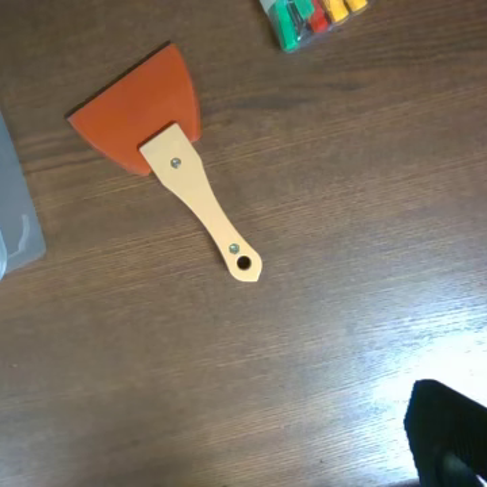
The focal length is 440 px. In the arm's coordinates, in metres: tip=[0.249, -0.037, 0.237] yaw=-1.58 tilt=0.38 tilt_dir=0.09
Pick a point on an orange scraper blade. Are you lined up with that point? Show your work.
Orange scraper blade: pixel (148, 102)
Where the gripper would land: (202, 270)
Error right in the picture ~ -0.041 m
Error up in the picture ~ 0.128 m
Picture right, in the arm's axes = (cos(yaw), sin(yaw)) = (cos(-1.58), sin(-1.58)) = (-0.009, -1.000)
Picture up, in the arm's axes = (-sin(yaw), cos(yaw)) = (1.000, -0.009)
Move = error right * picture right + error up * picture up = -0.041 * (-0.009, -1.000) + 0.128 * (1.000, -0.009) = (0.128, 0.040) m
Goal = tip + move = (0.249, -0.037) + (0.128, 0.040) = (0.377, 0.003) m
Distance to move = sqrt(0.128**2 + 0.040**2) = 0.134 m
Lined up (within 0.02 m)? 0.134 >= 0.02, so no
